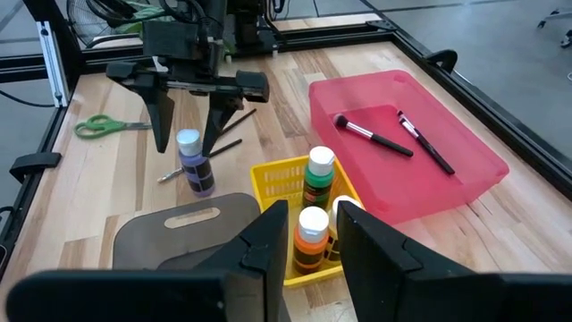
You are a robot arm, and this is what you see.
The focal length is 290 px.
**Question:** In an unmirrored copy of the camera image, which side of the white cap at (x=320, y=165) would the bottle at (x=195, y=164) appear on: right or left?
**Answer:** left

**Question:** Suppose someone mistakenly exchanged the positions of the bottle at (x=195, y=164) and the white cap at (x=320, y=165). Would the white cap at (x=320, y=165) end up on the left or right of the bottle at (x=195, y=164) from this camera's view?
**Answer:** left

